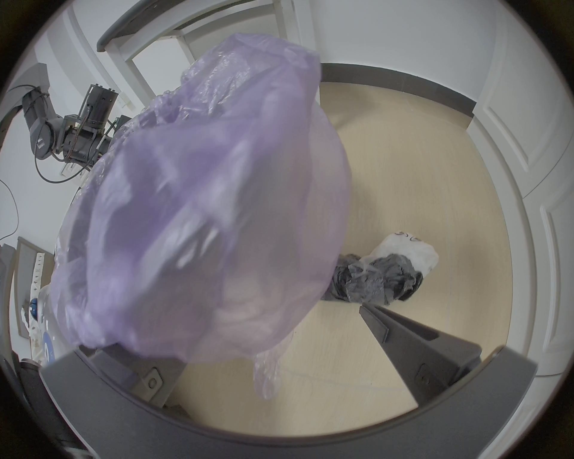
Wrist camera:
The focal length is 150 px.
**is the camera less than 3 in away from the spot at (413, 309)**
Nope

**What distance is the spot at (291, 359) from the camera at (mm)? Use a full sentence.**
Relative to the camera, the spot at (291, 359) sits at a depth of 201 mm.

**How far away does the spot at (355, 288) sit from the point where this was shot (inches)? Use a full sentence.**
In camera coordinates, the spot at (355, 288) has a depth of 6.6 in.

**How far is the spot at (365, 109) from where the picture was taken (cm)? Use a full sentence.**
From where the picture was taken, the spot at (365, 109) is about 40.8 cm away.

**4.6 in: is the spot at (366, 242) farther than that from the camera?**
Yep

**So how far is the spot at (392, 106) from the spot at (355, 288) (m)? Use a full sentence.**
The straight-line distance between the spot at (392, 106) and the spot at (355, 288) is 0.650 m.

